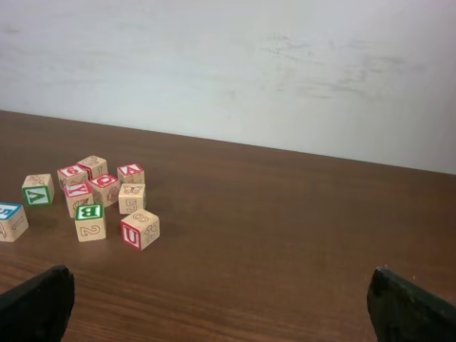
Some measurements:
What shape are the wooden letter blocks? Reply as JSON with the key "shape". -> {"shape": "cube"}
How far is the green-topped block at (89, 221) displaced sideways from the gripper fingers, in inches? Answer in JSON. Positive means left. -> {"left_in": 5.8}
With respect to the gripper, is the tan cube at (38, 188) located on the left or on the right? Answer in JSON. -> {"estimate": "left"}
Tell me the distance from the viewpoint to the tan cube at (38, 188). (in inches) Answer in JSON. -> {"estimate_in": 15.6}
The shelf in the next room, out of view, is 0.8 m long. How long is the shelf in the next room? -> 0.8 m
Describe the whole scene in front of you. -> A group of wooden letter blocks with red, green and blue markings sits toward the left side of a dark brown wooden surface. The rest of the surface is mostly bare, and there is a pale wall behind it. Two dark gripper fingers show at the lower left and right edges.
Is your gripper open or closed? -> Your description fits an open gripper, as its two fingers are wide apart.
